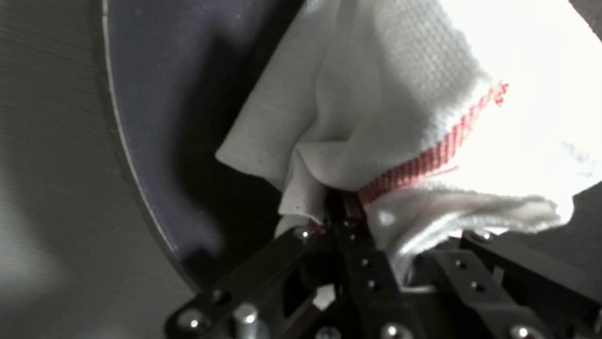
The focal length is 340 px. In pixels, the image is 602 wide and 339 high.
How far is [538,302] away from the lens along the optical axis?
0.341 ft

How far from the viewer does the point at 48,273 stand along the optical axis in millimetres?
259

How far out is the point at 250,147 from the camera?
177mm

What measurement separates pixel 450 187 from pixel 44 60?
0.661ft

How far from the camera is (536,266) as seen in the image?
0.10m

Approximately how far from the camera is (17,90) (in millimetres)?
188

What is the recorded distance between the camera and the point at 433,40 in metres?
0.11

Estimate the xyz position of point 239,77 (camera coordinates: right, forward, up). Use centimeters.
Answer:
(-3.1, 17.5, 4.7)

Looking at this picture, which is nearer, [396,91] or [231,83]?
[396,91]

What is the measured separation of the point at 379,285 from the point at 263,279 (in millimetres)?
31

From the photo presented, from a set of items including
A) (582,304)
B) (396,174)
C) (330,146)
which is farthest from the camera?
(330,146)

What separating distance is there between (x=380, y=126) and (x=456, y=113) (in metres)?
0.03

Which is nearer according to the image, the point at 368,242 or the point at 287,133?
the point at 368,242

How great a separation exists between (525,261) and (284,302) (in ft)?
0.25

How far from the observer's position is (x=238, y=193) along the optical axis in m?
0.20

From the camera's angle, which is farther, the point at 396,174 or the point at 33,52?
the point at 33,52

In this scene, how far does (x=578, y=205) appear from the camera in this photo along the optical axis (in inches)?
7.70

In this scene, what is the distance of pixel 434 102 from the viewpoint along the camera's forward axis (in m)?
0.11

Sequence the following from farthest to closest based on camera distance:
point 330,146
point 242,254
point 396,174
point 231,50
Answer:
point 242,254 → point 231,50 → point 330,146 → point 396,174

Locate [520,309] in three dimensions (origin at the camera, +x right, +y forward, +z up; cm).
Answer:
(5.0, 7.8, -3.1)

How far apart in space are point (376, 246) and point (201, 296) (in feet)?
0.20

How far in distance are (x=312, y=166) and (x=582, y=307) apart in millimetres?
98

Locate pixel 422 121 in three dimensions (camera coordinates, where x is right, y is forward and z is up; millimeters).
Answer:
(40, 112, 16)
